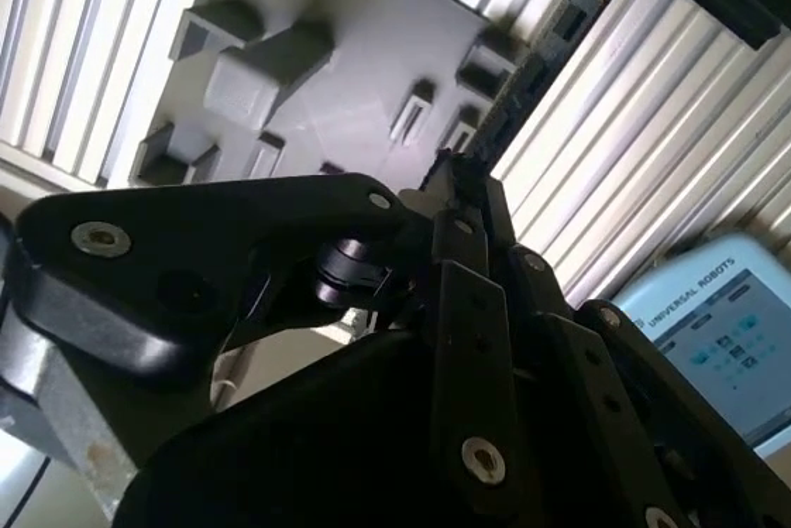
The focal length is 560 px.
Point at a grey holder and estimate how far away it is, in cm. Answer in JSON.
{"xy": [217, 26], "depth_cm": 32.4}
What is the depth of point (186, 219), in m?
0.082
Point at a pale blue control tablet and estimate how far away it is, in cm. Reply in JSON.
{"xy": [756, 343], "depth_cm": 44.3}
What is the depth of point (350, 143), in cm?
39.5
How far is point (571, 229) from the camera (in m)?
0.432
